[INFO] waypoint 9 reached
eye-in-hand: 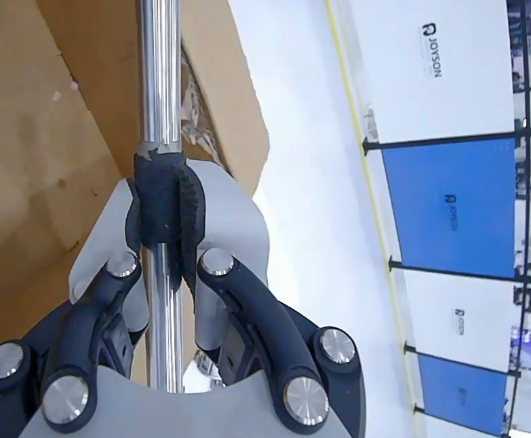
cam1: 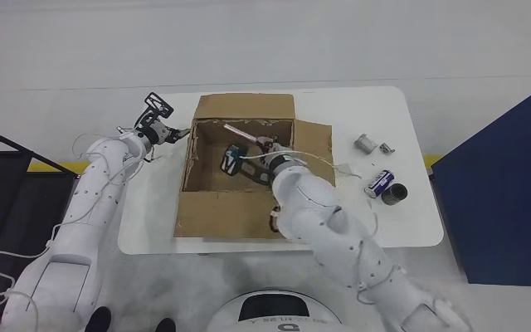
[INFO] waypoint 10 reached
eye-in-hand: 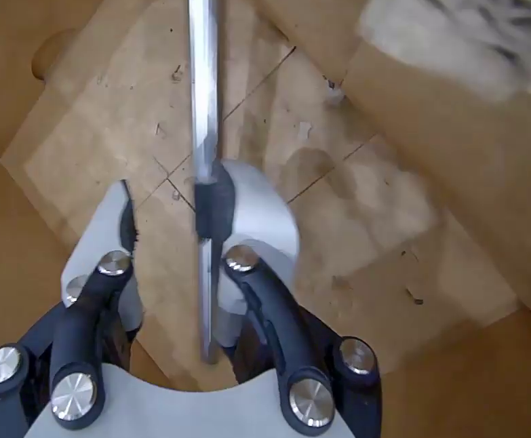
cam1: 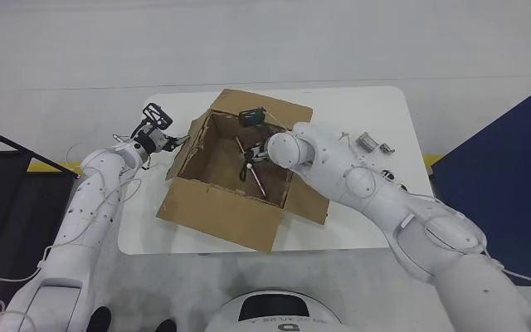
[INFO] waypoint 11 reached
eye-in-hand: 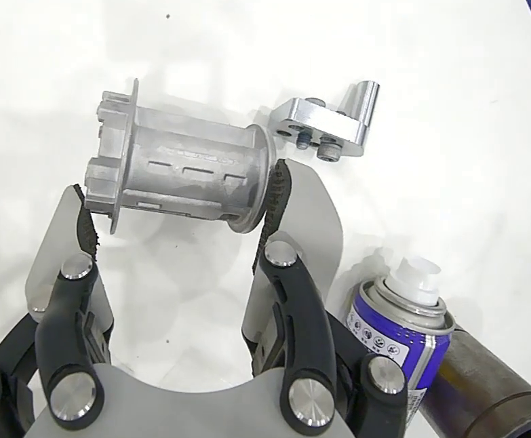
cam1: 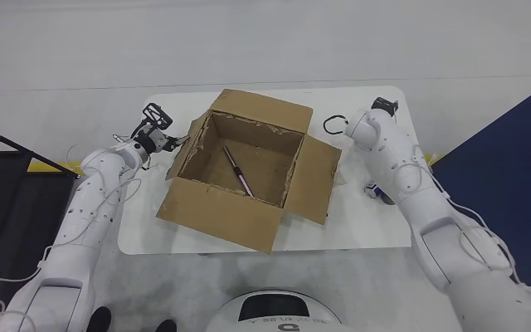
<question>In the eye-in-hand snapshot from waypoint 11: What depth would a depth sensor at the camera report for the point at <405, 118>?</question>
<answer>about 0.17 m</answer>
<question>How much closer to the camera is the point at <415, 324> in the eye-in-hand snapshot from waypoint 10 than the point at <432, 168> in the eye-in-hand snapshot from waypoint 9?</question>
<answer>2.93 m</answer>
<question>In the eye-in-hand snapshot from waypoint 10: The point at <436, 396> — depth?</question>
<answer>about 0.19 m</answer>
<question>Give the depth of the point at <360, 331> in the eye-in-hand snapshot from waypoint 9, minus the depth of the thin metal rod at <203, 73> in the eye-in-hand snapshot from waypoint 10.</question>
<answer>2.93 m</answer>
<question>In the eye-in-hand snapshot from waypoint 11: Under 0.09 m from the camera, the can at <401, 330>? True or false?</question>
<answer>false</answer>
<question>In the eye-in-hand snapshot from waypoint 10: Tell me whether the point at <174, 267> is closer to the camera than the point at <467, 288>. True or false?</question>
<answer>false</answer>
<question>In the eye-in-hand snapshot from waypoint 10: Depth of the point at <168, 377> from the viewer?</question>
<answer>about 0.25 m</answer>
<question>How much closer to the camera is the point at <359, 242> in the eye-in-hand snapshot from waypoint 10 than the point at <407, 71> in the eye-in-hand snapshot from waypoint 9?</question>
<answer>2.48 m</answer>
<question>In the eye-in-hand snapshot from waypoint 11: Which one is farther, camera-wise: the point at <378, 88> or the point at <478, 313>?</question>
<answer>the point at <478, 313></answer>
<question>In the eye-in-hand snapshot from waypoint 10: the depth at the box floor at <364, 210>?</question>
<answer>about 0.19 m</answer>
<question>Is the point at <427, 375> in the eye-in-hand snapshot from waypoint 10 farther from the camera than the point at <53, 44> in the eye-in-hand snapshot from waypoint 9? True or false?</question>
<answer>false</answer>
